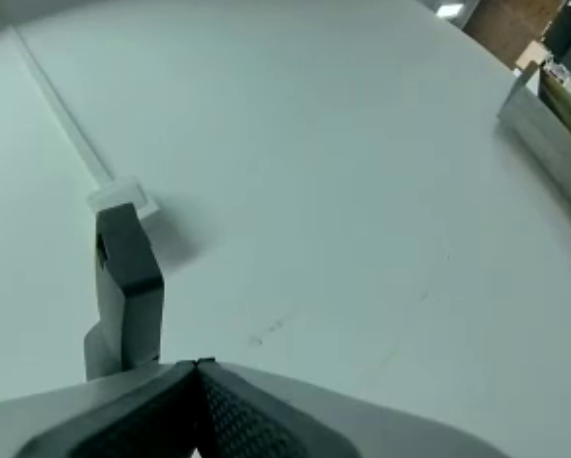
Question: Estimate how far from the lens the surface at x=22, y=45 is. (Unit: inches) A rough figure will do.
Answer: ~20 in.

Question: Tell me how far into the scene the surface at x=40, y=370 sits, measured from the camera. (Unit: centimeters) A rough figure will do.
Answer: ~28 cm.

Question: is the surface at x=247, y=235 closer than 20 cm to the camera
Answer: No.

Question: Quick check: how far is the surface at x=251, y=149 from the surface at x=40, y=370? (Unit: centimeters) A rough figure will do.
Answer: ~50 cm.

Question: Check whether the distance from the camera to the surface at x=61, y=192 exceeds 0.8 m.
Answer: No.

